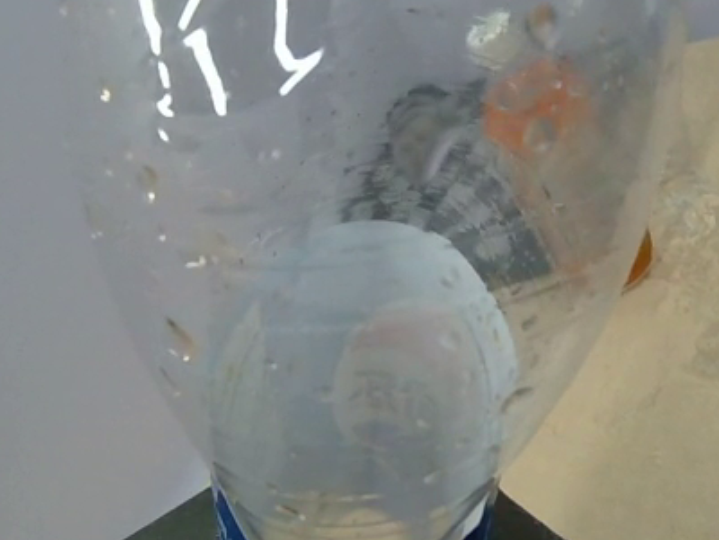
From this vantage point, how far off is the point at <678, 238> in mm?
524

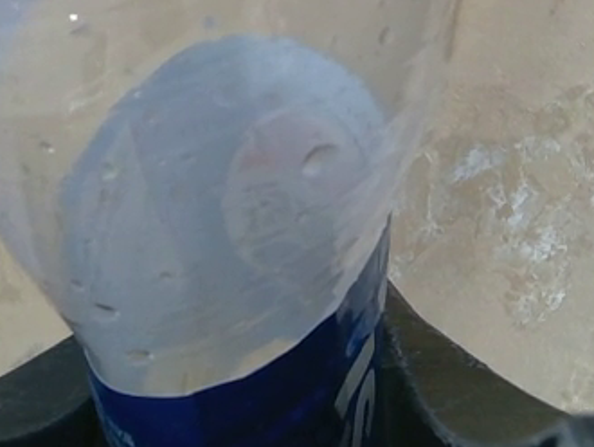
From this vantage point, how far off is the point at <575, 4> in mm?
360

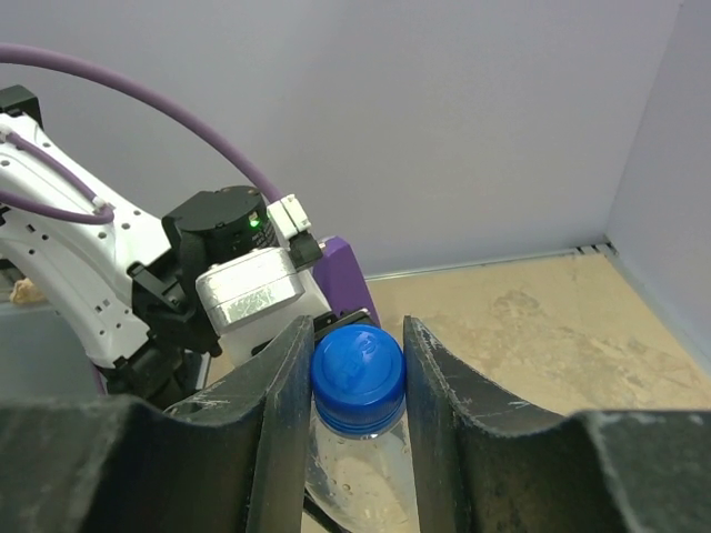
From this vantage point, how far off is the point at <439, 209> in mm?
793

